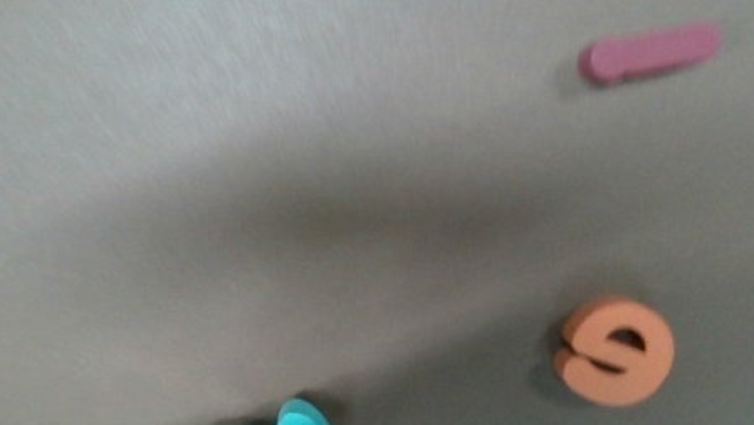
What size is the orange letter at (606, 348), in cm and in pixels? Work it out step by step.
Real size: about 2.6 cm
Edges: (562, 334), (669, 370)
Size in the image = sqrt((669 - 562)^2 + (370 - 334)^2) = 113 px
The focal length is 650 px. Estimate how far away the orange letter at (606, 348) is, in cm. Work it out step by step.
Distance from the camera = focal length * real size / size in the image = 650 * 2.6 / 113 = 15.0 cm
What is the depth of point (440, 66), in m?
0.147
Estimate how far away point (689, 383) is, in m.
0.160
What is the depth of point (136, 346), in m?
0.158
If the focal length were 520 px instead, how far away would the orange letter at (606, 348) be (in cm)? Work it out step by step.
Distance from the camera = focal length * real size / size in the image = 520 * 2.6 / 113 = 12.0 cm
